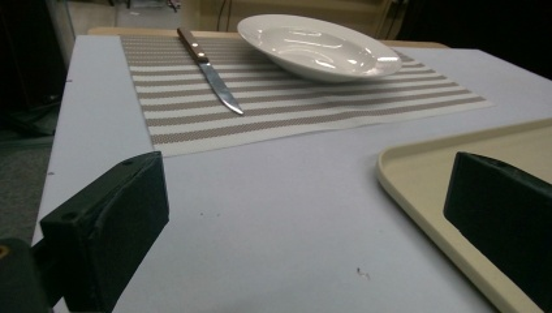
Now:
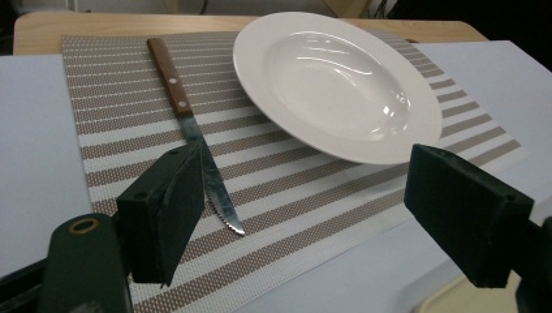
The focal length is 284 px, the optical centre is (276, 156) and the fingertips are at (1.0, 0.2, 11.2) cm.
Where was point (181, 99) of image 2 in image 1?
[200, 52]
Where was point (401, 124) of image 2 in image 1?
[370, 69]
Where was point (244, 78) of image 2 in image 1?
[246, 37]
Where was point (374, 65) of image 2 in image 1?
[340, 41]
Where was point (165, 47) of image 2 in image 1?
[191, 32]
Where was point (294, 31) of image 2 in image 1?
[282, 25]
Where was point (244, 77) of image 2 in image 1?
[246, 37]
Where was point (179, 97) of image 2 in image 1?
[198, 51]
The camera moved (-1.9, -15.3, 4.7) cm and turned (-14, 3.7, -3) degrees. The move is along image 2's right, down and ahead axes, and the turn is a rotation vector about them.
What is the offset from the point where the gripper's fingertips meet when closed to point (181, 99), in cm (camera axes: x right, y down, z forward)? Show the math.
Match in image 1: (200, 52)
Lens distortion: small
Corrected for the turn = (200, 52) rotated by (14, -3.7, 3) degrees = (176, -45)
Shift in y = -45 − 99 = -144 px
Pixels from centre = -45 − 156 = -201 px
Depth = (focal length × move down − pixels from centre × move ahead) / shift = (284 × (-15.3) − (-201) × 4.7) / (-144) = (-4345.2 − (-944.7)) / (-144) = -3400.5 / (-144) = 23.6 cm
Right of the camera = (x − centre x) × depth / focal length = (181 − 276) × 23.6 / 284 = -7.9 cm
Down from the camera = (y − centre y) × depth / focal length = (99 − 156) × 23.6 / 284 = -4.7 cm
From the fingertips = (right, down, depth) − fingertips = (-7.9, -4.7, 23.6) − (1.0, 0.2, 11.2) = (-8.9, -4.9, 12.4) cm
If I closed now, would that point be between the fingertips? no
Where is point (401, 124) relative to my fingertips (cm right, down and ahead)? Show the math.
Match in image 1: (370, 69)
Lens distortion: small
Corrected for the turn = (370, 69) rotated by (14, -3.7, 3) degrees = (366, -7)
Shift in y = -7 − 124 = -131 px
Pixels from centre = -7 − 156 = -163 px
Depth = (focal length × move down − pixels from centre × move ahead) / shift = (284 × (-15.3) − (-163) × 4.7) / (-131) = (-4345.2 − (-766.1)) / (-131) = -3579.1 / (-131) = 27.3 cm
Right of the camera ≈ 12.2 cm
Down from the camera ≈ -3.1 cm
From the fingertips = (right, down, depth) − fingertips = (12.2, -3.1, 27.3) − (1.0, 0.2, 11.2) = (11.2, -3.3, 16.1) cm
If I closed now, would that point be between the fingertips? no
